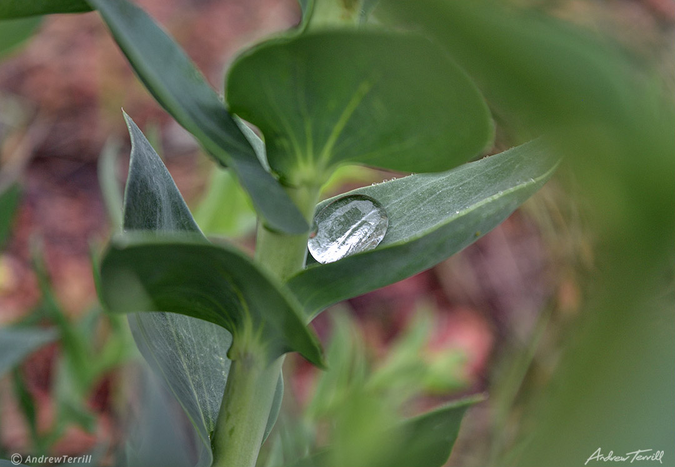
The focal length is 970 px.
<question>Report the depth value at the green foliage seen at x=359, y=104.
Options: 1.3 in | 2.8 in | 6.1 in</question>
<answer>2.8 in</answer>
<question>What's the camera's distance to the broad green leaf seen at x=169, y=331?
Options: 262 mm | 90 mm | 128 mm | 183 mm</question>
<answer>90 mm</answer>
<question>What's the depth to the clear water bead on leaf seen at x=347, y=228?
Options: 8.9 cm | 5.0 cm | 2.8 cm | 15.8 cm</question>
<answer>8.9 cm</answer>
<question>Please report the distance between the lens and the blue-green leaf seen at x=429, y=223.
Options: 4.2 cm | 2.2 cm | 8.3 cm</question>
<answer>8.3 cm</answer>
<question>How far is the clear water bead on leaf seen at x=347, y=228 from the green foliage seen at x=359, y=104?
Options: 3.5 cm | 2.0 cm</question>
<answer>2.0 cm</answer>
